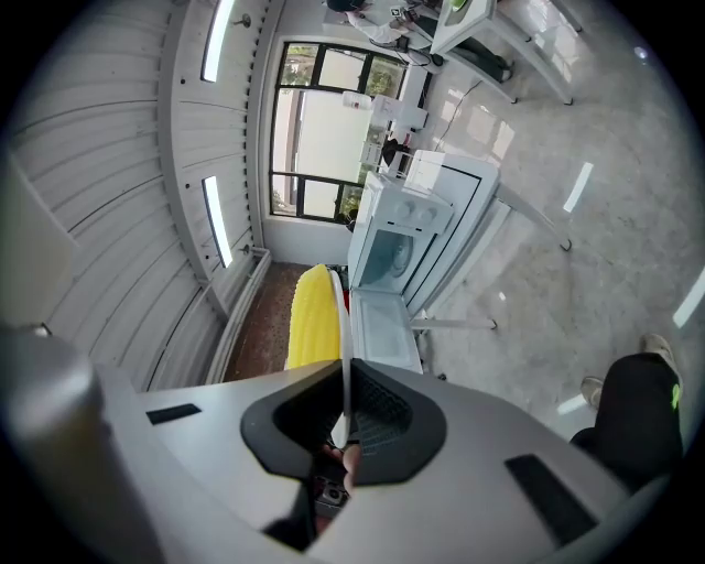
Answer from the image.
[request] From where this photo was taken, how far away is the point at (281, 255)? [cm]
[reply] approx. 390.1 centimetres
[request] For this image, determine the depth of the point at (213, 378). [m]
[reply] approx. 1.640 metres
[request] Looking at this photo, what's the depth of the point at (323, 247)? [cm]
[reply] approx. 382.0 centimetres
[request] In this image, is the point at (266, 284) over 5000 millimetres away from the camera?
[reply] nope
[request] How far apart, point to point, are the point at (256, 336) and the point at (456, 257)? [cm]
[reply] approx. 309.2 centimetres
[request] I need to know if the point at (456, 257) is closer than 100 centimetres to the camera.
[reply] yep
